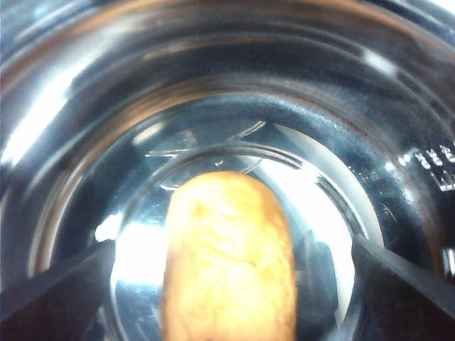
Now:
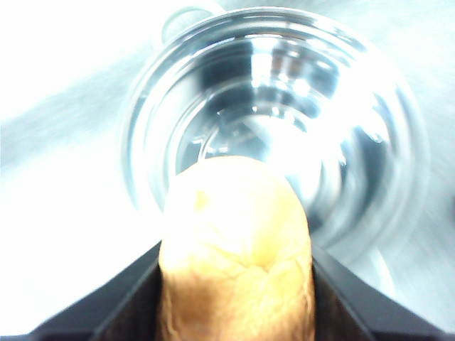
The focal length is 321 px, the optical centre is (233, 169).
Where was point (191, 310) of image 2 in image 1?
moved
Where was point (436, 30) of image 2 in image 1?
out of view
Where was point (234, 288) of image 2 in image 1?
moved
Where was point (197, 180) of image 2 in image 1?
moved
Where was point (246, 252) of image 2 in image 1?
moved
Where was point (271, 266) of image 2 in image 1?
moved
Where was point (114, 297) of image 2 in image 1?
on the gripper
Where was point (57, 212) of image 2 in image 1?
out of view
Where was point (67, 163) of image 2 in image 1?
out of view
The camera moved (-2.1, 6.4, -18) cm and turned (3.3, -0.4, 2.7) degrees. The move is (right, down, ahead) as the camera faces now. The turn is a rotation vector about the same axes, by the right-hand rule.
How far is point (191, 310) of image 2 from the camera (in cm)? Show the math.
In image 1: it moved, so can't triangulate
Depth ≈ 8.3 cm
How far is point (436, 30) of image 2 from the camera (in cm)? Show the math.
In image 1: out of view, so can't triangulate
Depth ≈ 39.1 cm
